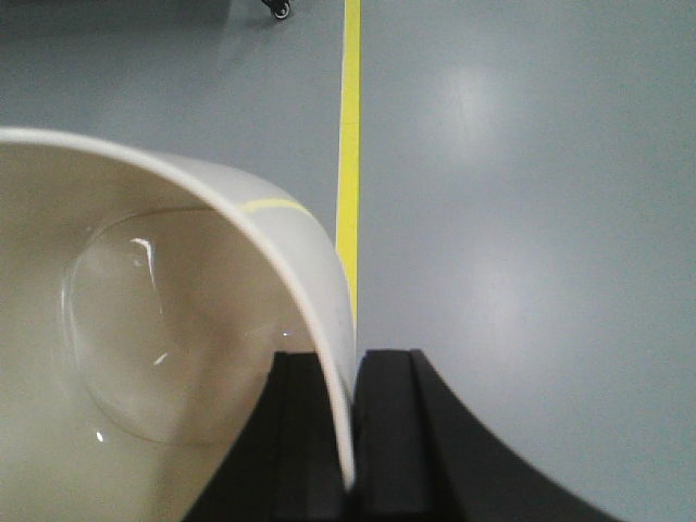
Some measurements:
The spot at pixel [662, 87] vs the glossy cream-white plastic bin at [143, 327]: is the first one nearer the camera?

nope

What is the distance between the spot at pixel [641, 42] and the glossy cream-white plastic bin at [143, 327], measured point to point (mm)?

1830 millimetres

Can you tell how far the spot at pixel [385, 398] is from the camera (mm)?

101 millimetres

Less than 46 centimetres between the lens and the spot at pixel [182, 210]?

yep

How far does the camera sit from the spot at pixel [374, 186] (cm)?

140.4 centimetres

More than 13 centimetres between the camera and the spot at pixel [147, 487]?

yep

